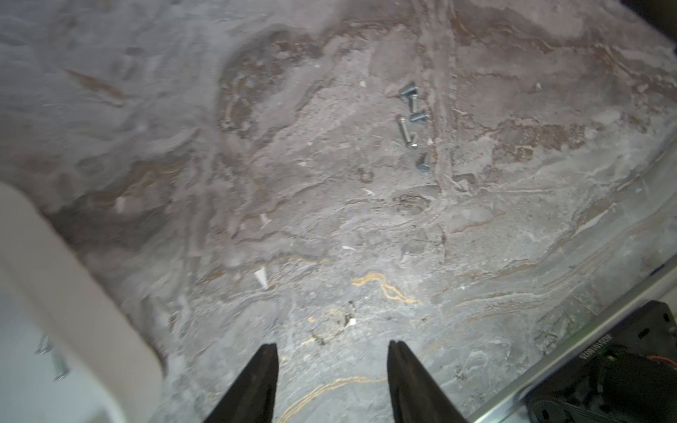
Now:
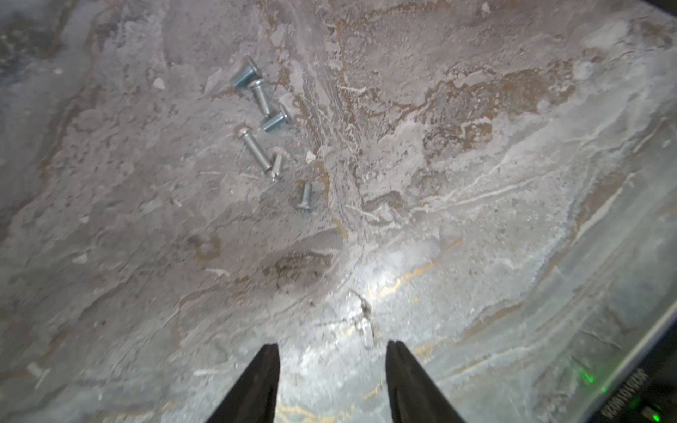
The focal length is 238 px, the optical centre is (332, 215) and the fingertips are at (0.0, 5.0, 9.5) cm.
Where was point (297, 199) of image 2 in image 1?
[419, 163]
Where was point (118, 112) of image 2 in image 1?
[339, 93]
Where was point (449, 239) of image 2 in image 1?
[498, 211]
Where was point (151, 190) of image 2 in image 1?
[346, 137]
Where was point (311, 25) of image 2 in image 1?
[444, 72]
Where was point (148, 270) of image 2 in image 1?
[334, 180]
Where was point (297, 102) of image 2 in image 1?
[429, 111]
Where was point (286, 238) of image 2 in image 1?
[408, 183]
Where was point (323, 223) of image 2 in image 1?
[429, 180]
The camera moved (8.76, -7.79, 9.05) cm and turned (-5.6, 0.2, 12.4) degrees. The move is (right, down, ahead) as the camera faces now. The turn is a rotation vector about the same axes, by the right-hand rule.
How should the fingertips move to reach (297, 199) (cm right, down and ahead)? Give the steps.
Match in image 1: (419, 163)
Lens distortion: small
With the camera's turn undone = (419, 163) rotated by (5.6, -0.2, -12.4) degrees = (405, 120)
Disparity in x = 405 − 297 = 108 px
Pixels from centre = 405 − 332 = 73 px
Depth = (focal length × move right − pixels from centre × move ahead) / disparity = (238 × 8.76 − 73 × 9.05) / 108 = (2084.88 − 660.65) / 108 = 1424.23 / 108 = 13.2 cm
Right of the camera = (x − centre x) × depth / focal length = (297 − 332) × 13.2 / 238 = -1.9 cm
Down from the camera = (y − centre y) × depth / focal length = (199 − 215) × 13.2 / 238 = -0.9 cm
Offset = (right, down, depth) − fingertips = (-1.9, -0.9, 13.2) − (0.0, 5.0, 9.5) = (-1.9, -5.9, 3.7) cm
Would the fingertips close on that exact spot? no
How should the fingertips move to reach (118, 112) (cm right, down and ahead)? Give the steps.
Match in image 1: (339, 93)
Lens distortion: small
With the camera's turn undone = (339, 93) rotated by (5.6, -0.2, -12.4) degrees = (308, 64)
Disparity in x = 308 − 118 = 190 px
Pixels from centre = 308 − 332 = -24 px
Depth = (focal length × move right − pixels from centre × move ahead) / disparity = (238 × 8.76 − (-24) × 9.05) / 190 = (2084.88 − (-217.2)) / 190 = 2302.08 / 190 = 12.1 cm
Right of the camera ≈ -10.9 cm
Down from the camera ≈ -4.9 cm
Offset = (right, down, depth) − fingertips = (-10.9, -4.9, 12.1) − (0.0, 5.0, 9.5) = (-10.9, -9.9, 2.6) cm
Would the fingertips close on that exact spot? no
